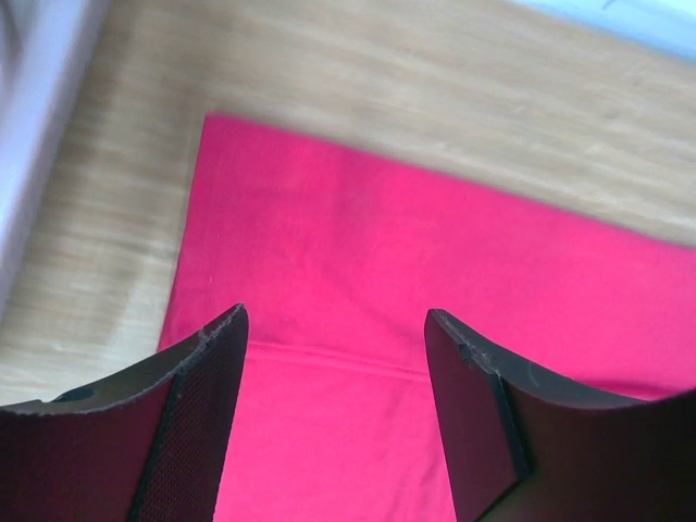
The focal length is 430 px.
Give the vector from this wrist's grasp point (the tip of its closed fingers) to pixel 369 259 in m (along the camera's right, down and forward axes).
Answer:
(0.017, -0.021, 0.133)

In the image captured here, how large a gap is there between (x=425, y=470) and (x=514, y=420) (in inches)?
10.46

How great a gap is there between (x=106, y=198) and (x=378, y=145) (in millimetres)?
170

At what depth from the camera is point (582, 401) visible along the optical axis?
0.221ft

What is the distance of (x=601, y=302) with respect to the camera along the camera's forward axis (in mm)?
315

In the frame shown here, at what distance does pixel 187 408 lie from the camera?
0.294ft

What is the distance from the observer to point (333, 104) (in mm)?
267

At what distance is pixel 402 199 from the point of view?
0.924 ft

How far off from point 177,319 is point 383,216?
0.15 metres

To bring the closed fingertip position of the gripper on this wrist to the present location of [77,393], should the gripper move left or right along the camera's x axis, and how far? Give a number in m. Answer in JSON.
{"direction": "left", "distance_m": 0.045}

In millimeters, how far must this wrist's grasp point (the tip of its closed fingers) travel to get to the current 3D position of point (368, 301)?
137

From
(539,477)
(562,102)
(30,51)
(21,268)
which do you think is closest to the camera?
(539,477)

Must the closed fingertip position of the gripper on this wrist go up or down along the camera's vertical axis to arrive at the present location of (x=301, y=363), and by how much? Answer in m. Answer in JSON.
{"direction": "down", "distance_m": 0.048}

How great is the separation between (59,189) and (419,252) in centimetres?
22.4

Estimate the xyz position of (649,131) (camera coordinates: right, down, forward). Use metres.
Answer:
(0.217, -0.096, 0.305)

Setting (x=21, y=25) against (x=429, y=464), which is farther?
(x=429, y=464)

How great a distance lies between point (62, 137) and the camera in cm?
24.5

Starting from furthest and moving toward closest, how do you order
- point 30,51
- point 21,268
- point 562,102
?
point 562,102 > point 21,268 > point 30,51

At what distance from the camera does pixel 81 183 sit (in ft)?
0.82

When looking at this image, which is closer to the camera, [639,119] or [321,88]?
[321,88]

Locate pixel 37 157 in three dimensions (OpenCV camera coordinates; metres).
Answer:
(-0.169, -0.057, 0.228)

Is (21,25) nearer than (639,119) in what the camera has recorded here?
Yes

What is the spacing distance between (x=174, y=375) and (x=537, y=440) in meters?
0.07

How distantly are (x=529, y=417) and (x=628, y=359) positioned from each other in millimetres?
316

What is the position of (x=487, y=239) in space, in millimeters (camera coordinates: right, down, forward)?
(96, -16, 295)

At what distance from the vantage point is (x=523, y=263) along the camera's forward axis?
0.989 feet

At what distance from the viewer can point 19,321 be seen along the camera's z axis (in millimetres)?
253
